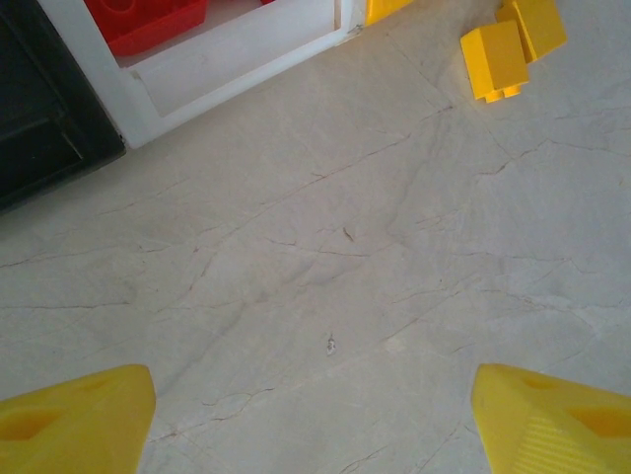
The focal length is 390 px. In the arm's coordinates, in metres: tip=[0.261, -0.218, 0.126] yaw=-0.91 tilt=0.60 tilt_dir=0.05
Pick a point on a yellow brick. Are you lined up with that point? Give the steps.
Yellow brick: at (491, 48)
Going straight down, the gripper lands at: (232, 314)
Gap right in the picture ≈ 0.148 m
Gap up in the picture ≈ 0.150 m
Picture right, in the arm's axes = (cos(yaw), sin(yaw)) = (cos(-0.91), sin(-0.91)) = (0.614, -0.790)
Picture up, in the arm's axes = (-sin(yaw), cos(yaw)) = (0.790, 0.614)
Move = gap right × picture right + gap up × picture up = 0.148 × (0.614, -0.790) + 0.150 × (0.790, 0.614) = (0.209, -0.025) m
New position = tip + move = (0.261, -0.218) + (0.209, -0.025) = (0.470, -0.243) m
Length of the move = √(0.209² + (-0.025)²) = 0.210 m
Lined up (within 0.02 m)? 0.210 ≥ 0.02, so no
